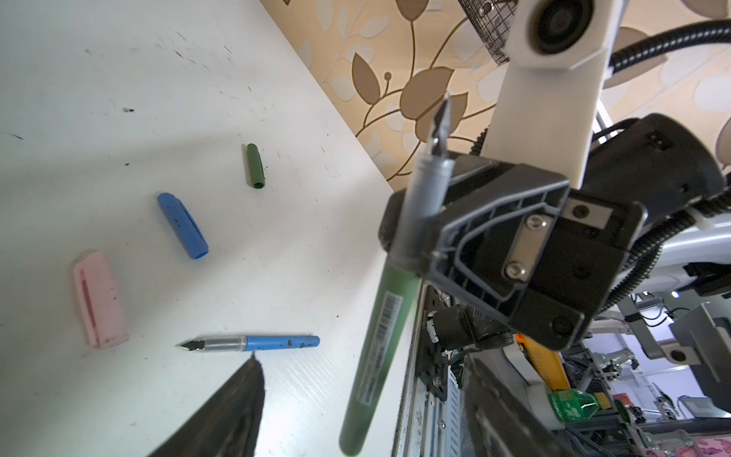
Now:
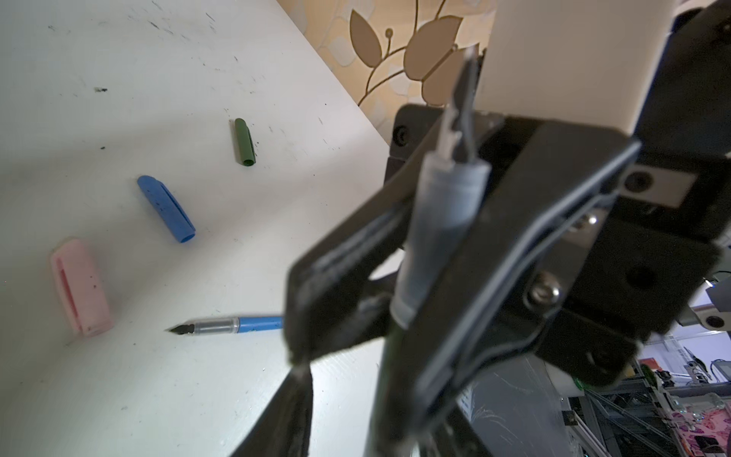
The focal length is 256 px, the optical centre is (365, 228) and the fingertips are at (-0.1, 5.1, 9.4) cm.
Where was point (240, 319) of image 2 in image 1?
[247, 337]
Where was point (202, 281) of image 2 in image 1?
[212, 298]
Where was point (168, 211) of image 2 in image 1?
[185, 228]
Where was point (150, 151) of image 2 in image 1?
[170, 169]
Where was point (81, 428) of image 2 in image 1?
[90, 444]
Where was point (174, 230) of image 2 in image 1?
[189, 247]
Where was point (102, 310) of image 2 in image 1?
[120, 322]
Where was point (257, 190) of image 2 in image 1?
[266, 213]
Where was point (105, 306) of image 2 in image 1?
[122, 318]
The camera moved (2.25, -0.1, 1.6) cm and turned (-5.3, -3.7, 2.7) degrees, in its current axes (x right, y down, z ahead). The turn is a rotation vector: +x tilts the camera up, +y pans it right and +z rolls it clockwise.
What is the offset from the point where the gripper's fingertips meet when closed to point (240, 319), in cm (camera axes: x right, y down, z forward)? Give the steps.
In image 1: (247, 337)
Lens distortion: small
Corrected for the turn = (247, 337) rotated by (5.3, 3.7, -2.7) degrees = (274, 312)
Shift in x = 274 - 240 = 34 px
Pixels from centre = 274 - 365 = -91 px
Depth = (focal length × move right - pixels from centre × move ahead) / shift = (256 × 2.25 - (-91) × 1.6) / 34 = (576 - (-145.6)) / 34 = 721.6 / 34 = 21.2 cm
Right of the camera ≈ -10.4 cm
Down from the camera ≈ 7.1 cm
Offset = (right, down, depth) - fingertips = (-10.4, 7.1, 21.2) - (-0.1, 5.1, 9.4) = (-10.3, 2.0, 11.8) cm
Between the fingers? no
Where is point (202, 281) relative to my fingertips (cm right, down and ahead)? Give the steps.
In image 1: (212, 298)
Lens distortion: small
Corrected for the turn = (212, 298) rotated by (5.3, 3.7, -2.7) degrees = (239, 277)
Shift in x = 239 - 202 = 37 px
Pixels from centre = 239 - 365 = -126 px
Depth = (focal length × move right - pixels from centre × move ahead) / shift = (256 × 2.25 - (-126) × 1.6) / 37 = (576 - (-201.6)) / 37 = 777.6 / 37 = 21.0 cm
Right of the camera ≈ -13.4 cm
Down from the camera ≈ 4.1 cm
Offset = (right, down, depth) - fingertips = (-13.4, 4.1, 21.0) - (-0.1, 5.1, 9.4) = (-13.3, -1.0, 11.6) cm
Between the fingers? no
